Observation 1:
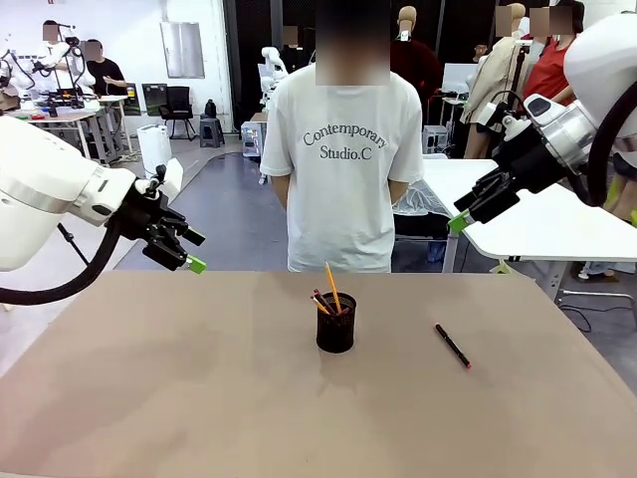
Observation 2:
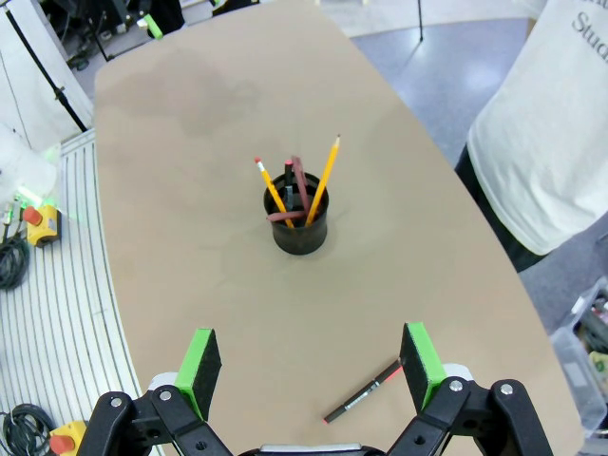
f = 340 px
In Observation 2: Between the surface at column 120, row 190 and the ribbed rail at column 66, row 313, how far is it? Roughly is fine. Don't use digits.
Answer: Three hundred thirteen millimetres
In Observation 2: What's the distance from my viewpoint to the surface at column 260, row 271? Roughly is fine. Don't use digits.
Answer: Five hundred one millimetres
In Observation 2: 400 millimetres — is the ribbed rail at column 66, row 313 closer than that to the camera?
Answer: No
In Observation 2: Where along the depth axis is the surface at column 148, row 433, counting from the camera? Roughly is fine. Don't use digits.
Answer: Ninety millimetres
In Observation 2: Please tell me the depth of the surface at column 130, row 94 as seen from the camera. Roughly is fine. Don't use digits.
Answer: Six hundred sixty-five millimetres
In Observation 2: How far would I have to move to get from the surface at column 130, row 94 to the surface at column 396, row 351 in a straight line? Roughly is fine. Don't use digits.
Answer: Seven hundred thirty-seven millimetres
